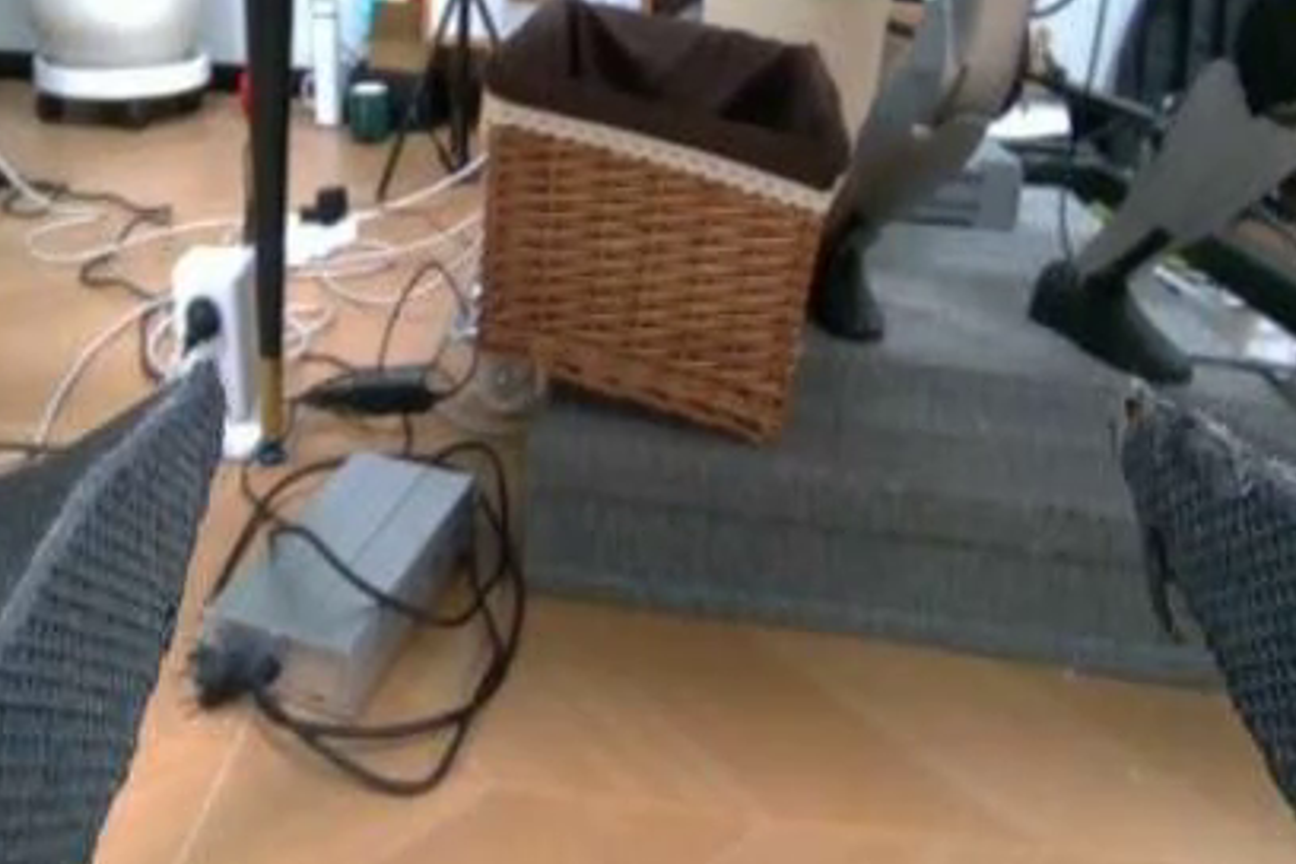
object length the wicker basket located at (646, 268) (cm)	28.7
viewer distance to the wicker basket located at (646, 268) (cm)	91.0
